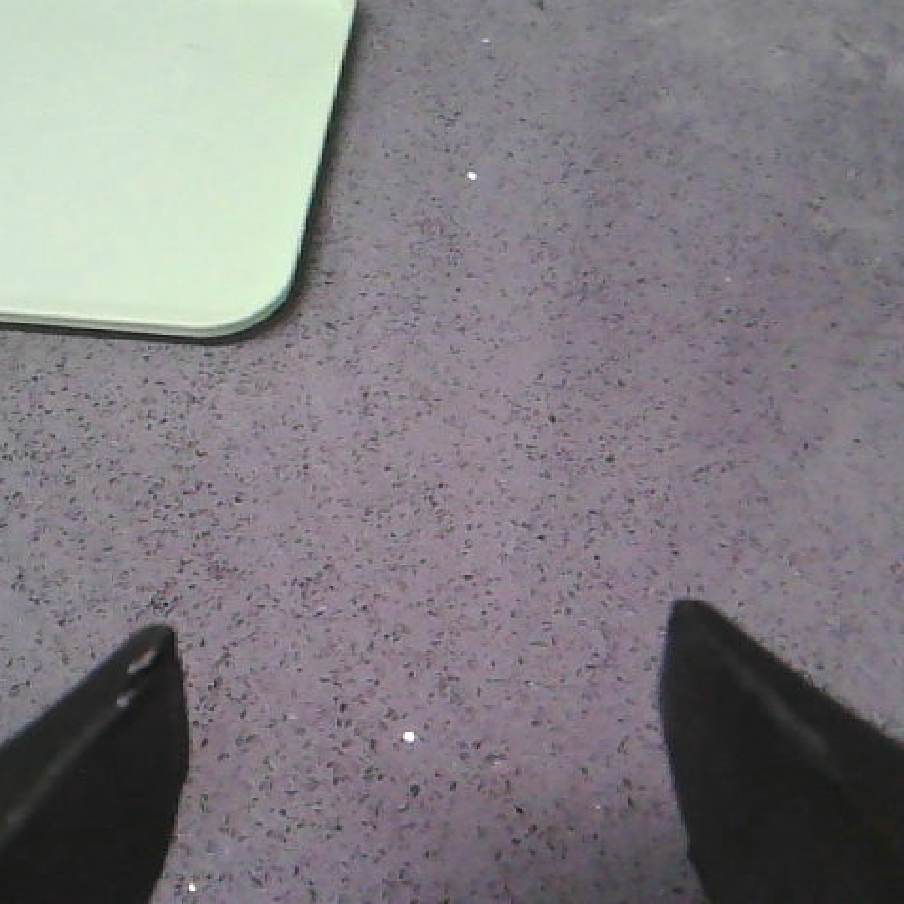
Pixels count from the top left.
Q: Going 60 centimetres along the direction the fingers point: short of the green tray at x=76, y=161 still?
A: No.
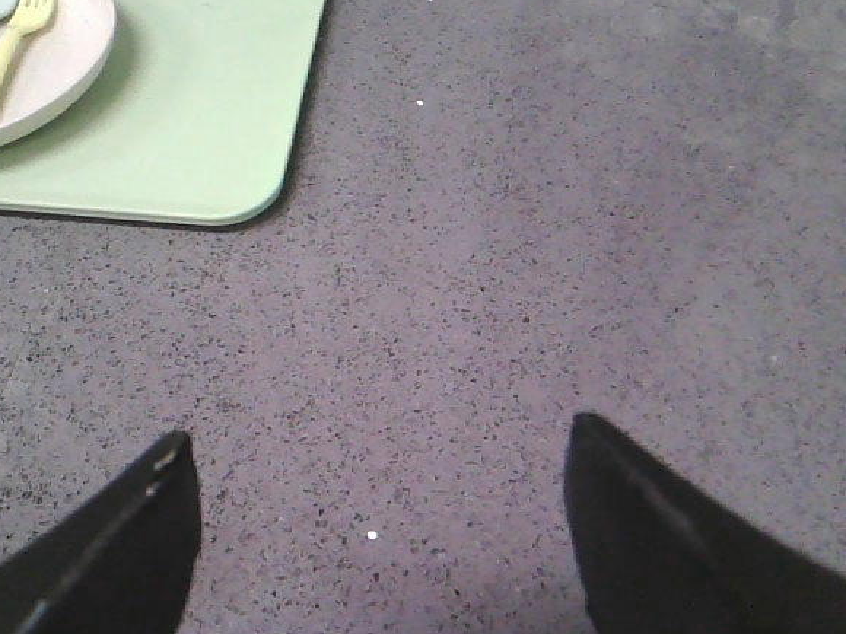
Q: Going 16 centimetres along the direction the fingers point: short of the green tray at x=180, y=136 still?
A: Yes.
